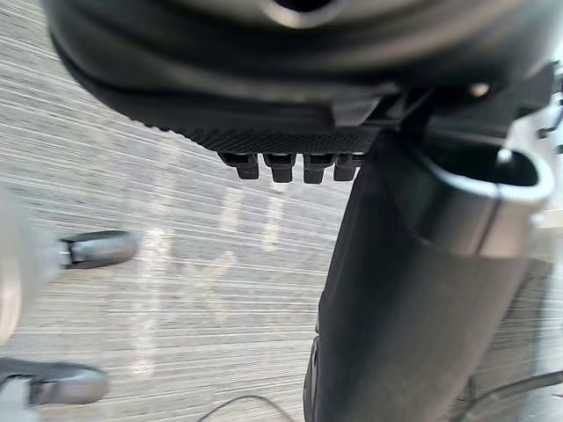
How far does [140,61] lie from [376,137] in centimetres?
4.5

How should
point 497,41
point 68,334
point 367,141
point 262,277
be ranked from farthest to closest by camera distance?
point 262,277 → point 68,334 → point 367,141 → point 497,41

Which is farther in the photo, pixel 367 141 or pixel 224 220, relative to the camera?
pixel 224 220

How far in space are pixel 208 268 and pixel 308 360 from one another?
1.299 feet

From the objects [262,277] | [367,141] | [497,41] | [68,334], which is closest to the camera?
[497,41]

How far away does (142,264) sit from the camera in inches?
21.72

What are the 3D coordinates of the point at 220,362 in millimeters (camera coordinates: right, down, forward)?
(-174, 329, 627)

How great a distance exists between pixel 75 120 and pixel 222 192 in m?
0.307

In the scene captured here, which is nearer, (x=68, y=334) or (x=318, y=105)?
(x=318, y=105)

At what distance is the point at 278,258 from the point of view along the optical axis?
71.2 cm

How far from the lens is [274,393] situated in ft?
2.281

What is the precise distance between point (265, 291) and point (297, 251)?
14.2cm

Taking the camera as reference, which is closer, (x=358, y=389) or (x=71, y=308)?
(x=358, y=389)

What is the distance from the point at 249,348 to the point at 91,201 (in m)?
0.480

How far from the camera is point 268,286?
69.6cm

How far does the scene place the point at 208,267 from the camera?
2.031 feet

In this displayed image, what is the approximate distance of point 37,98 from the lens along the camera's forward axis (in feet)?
1.548

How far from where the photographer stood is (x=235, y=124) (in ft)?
0.177

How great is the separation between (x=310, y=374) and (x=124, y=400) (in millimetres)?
643

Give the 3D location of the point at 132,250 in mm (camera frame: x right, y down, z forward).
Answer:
(-331, 52, 540)

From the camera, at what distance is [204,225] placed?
61.6 cm

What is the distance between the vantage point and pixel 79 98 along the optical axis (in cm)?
50.4

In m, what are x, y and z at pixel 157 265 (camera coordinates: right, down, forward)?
(-0.294, 0.086, 0.565)
